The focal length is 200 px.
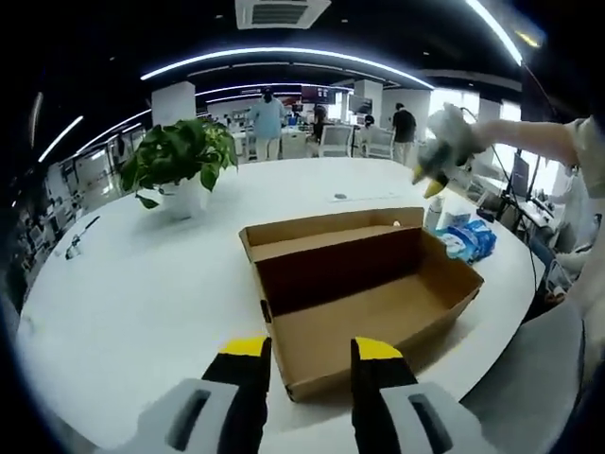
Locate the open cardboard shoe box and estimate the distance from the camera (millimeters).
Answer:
(363, 298), 302 millimeters

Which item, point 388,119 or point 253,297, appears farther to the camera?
point 388,119

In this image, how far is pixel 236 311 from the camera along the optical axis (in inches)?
10.90

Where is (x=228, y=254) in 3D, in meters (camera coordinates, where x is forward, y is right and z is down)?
(0.383, -0.171, 0.017)

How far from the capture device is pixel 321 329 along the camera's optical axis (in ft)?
0.84

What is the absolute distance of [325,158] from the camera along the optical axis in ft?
3.55

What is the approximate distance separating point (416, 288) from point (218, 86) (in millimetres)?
6774

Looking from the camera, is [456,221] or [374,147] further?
[374,147]

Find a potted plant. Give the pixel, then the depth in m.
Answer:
(180, 169), 0.382 m

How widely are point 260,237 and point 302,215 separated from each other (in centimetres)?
17.0

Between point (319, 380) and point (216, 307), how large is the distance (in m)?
0.21

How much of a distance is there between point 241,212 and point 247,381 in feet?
1.70

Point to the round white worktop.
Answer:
[141,284]

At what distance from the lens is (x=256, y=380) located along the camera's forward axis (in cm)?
6.7

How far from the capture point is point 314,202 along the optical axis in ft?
1.89

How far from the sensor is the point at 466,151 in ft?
0.84

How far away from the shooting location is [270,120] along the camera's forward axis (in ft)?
7.42

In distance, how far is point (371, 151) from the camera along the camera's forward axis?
2.90 metres

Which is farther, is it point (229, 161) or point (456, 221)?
point (229, 161)

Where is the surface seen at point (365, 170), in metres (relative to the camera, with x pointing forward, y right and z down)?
(0.908, 0.263, -0.372)
